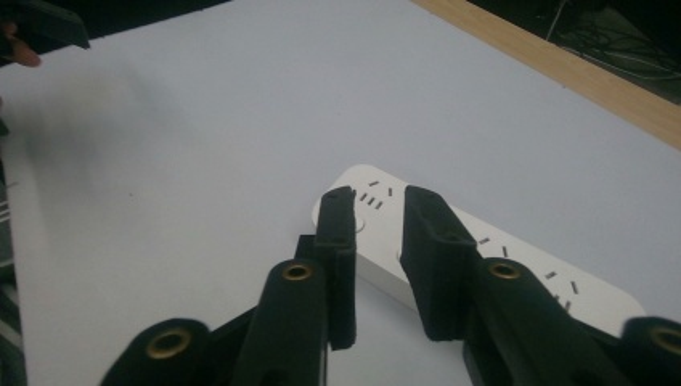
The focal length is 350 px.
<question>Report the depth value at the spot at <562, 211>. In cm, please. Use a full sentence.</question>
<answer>The range from the camera to the spot at <562, 211> is 27.1 cm.</answer>
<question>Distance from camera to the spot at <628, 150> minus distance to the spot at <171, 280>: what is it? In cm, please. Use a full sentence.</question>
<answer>The extra depth of the spot at <628, 150> over the spot at <171, 280> is 6.4 cm.</answer>
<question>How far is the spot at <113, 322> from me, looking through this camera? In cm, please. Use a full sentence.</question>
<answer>The depth of the spot at <113, 322> is 22.6 cm.</answer>
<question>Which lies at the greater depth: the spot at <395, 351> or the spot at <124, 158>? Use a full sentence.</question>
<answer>Depth comparison of the spot at <395, 351> and the spot at <124, 158>: the farther is the spot at <124, 158>.</answer>
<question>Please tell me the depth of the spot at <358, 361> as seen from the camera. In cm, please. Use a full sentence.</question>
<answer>The distance from the camera to the spot at <358, 361> is 21.0 cm.</answer>
